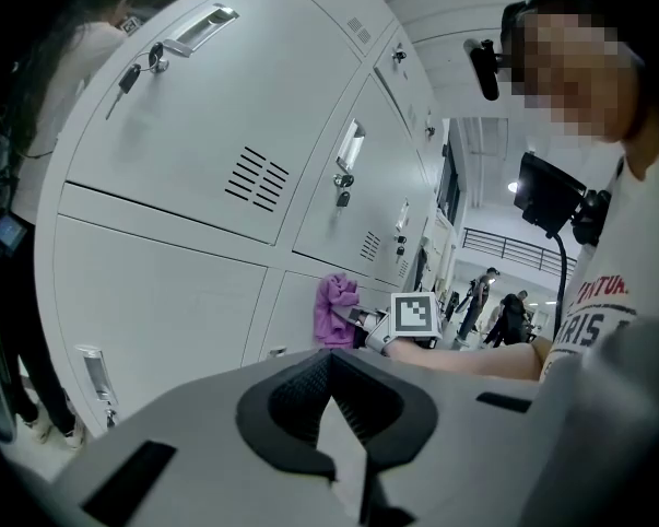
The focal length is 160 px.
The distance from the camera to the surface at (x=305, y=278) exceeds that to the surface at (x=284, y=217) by 2 inches.
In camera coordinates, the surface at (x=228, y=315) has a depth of 8 inches.
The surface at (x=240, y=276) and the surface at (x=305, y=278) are 4 inches apart.
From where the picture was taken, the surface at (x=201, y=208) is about 6 inches away.
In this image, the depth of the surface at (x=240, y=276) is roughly 8 inches.
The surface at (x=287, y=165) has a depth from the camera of 8 inches.
